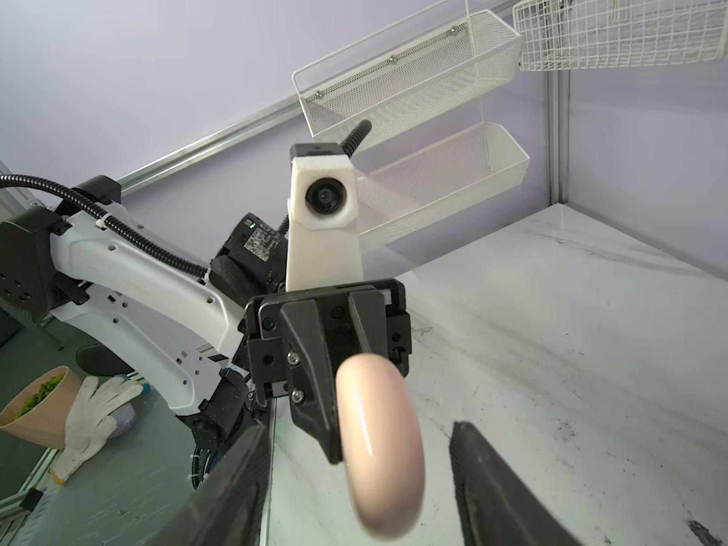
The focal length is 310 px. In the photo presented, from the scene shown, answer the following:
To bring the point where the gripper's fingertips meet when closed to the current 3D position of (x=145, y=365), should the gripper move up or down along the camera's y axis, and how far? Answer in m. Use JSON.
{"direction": "down", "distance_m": 0.056}

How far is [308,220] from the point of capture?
0.16 m

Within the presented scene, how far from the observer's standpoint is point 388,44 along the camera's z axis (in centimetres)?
53.1

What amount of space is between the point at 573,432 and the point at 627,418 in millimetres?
61

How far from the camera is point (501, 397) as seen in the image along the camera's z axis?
0.43m

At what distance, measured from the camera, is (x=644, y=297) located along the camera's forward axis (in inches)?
18.40

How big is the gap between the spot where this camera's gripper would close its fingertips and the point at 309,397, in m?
0.07

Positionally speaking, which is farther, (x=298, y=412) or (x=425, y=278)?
(x=425, y=278)

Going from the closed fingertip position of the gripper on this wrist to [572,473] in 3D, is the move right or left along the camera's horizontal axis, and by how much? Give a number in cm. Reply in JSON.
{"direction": "right", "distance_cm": 22.9}

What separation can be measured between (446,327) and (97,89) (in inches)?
27.61

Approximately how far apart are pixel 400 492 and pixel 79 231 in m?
0.34

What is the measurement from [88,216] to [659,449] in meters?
0.62

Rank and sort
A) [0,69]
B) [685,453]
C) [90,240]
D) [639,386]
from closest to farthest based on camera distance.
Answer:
[90,240] → [685,453] → [639,386] → [0,69]

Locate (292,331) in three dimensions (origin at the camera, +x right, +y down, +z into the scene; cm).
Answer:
(-3.6, 2.7, 15.0)

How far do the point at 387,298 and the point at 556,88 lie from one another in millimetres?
660

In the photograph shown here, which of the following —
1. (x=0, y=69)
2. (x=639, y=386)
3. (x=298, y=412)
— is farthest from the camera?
(x=0, y=69)

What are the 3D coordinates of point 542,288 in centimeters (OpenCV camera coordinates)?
(31.2, 2.5, 54.7)

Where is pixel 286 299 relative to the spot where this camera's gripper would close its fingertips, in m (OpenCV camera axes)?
(-0.042, -0.035, 0.077)

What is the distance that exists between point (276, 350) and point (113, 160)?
1.932ft

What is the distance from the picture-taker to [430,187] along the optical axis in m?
0.65

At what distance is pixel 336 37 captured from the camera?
0.52m

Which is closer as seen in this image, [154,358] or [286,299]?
[286,299]

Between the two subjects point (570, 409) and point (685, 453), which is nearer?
point (685, 453)

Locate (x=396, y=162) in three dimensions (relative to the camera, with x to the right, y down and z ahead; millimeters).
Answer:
(65, -208, 616)

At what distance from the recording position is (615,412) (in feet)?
1.22

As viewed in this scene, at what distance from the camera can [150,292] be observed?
11.40 inches

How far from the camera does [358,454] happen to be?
84 mm
